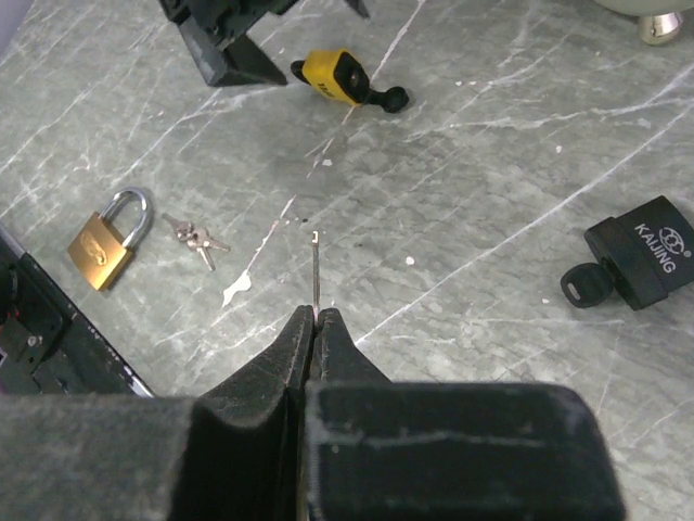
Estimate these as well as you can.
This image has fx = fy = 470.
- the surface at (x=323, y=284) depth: 38 centimeters
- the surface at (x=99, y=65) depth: 53 centimeters
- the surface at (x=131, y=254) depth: 46 centimeters
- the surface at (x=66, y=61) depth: 55 centimeters
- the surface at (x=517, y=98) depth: 35 centimeters
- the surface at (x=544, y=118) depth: 34 centimeters
